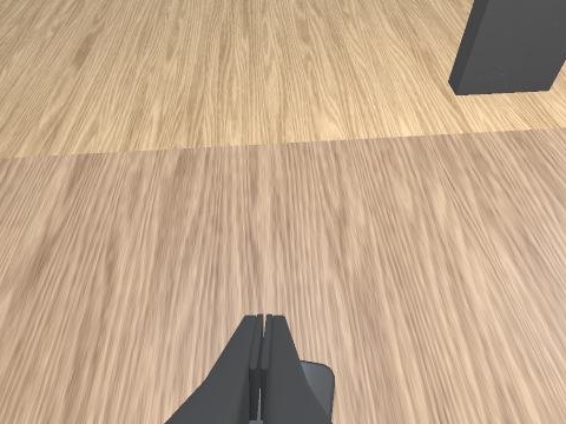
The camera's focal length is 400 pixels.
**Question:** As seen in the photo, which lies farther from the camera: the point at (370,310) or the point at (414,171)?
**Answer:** The point at (414,171) is farther.

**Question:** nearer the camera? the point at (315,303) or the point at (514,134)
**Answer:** It looks like the point at (315,303) is nearer.

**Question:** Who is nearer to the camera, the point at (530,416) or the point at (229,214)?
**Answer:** The point at (530,416), it seems.

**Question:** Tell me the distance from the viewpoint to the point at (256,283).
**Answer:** 0.301 m or so.

